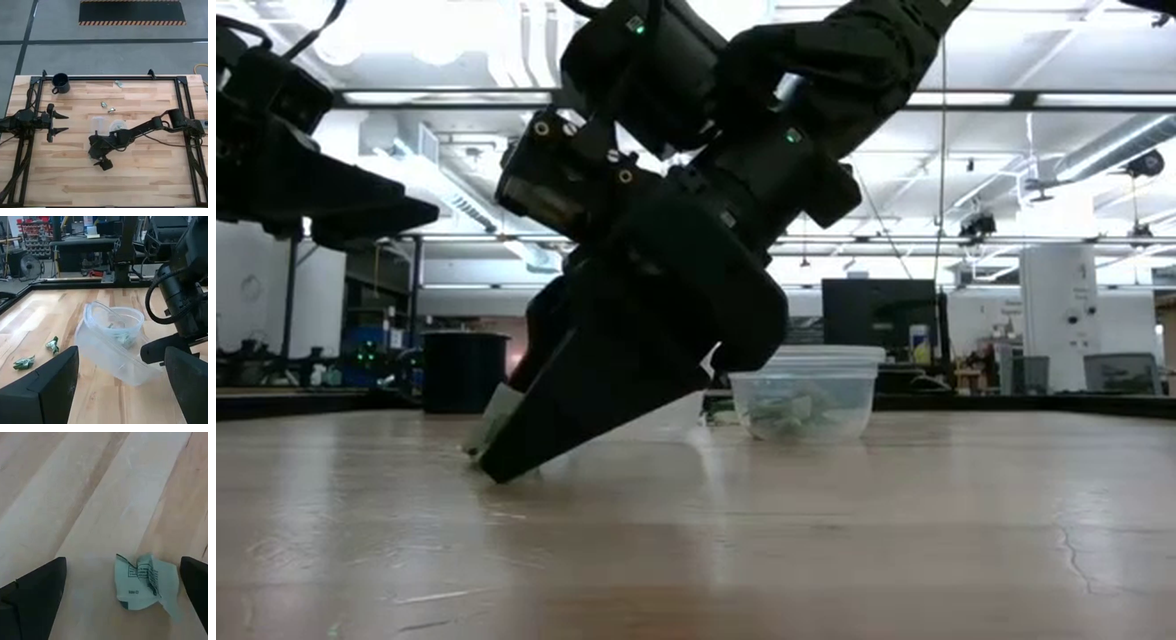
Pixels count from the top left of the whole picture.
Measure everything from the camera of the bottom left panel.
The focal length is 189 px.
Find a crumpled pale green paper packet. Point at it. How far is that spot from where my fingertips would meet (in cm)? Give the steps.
Where the fingertips would meet: at (128, 567), depth ≈ 10.9 cm
Crumpled pale green paper packet: at (146, 580), depth ≈ 9.9 cm
Forward = object depth - fingertip depth = 9.9 - 10.9 = -1.0 cm
Right of the fingertips ≈ 0.8 cm
Down from the fingertips ≈ 0.5 cm
Straight-line distance = √(forward² + right² + down²) = √((-1.0)² + 0.8² + 0.5²) = 1.4 cm
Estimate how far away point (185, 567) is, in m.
0.10
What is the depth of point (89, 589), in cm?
10.5
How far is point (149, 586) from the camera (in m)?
0.10
